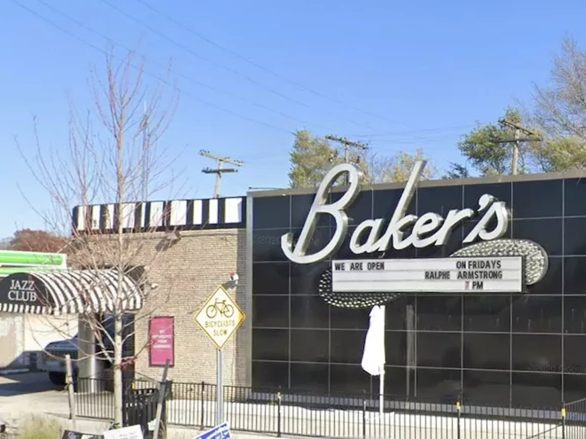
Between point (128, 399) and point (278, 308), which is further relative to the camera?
point (278, 308)

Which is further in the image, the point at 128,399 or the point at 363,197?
the point at 363,197

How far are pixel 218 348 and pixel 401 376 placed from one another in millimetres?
10466

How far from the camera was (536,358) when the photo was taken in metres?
19.2

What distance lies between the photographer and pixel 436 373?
20365mm

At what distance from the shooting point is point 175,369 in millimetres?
24010

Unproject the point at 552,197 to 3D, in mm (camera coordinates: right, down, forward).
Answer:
(6180, -521, 19182)

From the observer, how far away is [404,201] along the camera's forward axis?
808 inches

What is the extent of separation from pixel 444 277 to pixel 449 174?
34.9 meters

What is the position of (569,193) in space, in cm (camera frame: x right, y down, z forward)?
(652, -62, 1903)

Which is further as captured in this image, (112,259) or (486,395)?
(486,395)

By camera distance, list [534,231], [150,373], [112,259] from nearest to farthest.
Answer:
[112,259]
[534,231]
[150,373]

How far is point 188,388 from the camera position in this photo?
22.5 metres

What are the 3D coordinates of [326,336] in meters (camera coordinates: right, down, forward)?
(0.91, 3.16, 21.85)

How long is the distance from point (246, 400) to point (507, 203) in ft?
28.1

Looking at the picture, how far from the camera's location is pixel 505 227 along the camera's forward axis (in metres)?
19.5

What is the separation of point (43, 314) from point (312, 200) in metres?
7.64

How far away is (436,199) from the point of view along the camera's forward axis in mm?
20412

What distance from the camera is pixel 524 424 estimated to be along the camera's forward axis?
1881cm

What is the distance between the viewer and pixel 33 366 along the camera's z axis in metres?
34.0

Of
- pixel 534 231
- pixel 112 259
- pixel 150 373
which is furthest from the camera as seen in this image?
pixel 150 373

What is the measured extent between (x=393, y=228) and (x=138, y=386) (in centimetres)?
900

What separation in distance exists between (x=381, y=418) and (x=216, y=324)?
8.58 m
